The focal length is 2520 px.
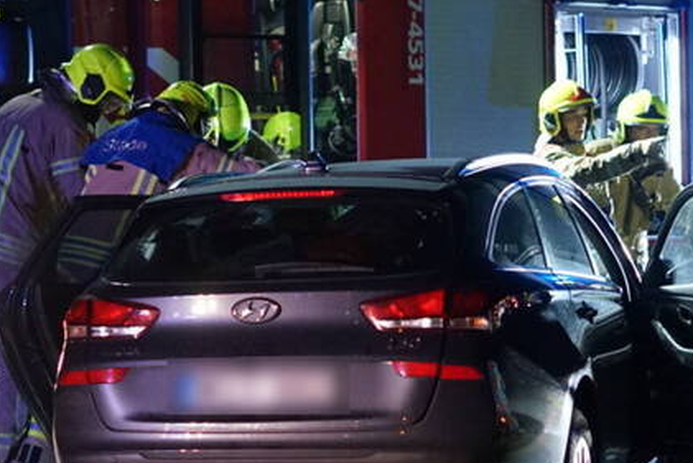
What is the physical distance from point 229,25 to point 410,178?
5548mm

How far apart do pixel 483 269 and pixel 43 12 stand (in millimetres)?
5251

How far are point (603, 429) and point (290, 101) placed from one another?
5.54m

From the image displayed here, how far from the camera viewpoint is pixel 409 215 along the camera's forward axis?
808 centimetres

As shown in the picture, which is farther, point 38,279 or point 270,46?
point 270,46

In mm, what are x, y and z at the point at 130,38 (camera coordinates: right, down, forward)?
(-1116, -998, 13030)

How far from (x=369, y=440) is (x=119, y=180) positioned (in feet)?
9.34

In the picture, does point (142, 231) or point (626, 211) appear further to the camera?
point (626, 211)

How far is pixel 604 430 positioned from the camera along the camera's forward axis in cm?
870

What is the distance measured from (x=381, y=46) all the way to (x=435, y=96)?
1.85 feet

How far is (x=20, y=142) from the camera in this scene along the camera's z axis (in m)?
10.6

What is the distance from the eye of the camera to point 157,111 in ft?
34.2

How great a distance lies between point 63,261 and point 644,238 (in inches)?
159

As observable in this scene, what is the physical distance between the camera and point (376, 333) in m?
7.75

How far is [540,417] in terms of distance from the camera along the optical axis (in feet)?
26.1

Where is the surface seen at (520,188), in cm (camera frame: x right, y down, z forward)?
(60, -15, 875)

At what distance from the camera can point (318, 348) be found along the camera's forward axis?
779 cm

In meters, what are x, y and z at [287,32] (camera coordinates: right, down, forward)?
(-0.33, -1.10, 13.90)

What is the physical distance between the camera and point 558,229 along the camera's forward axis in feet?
29.6

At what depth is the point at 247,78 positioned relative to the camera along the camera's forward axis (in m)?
13.7
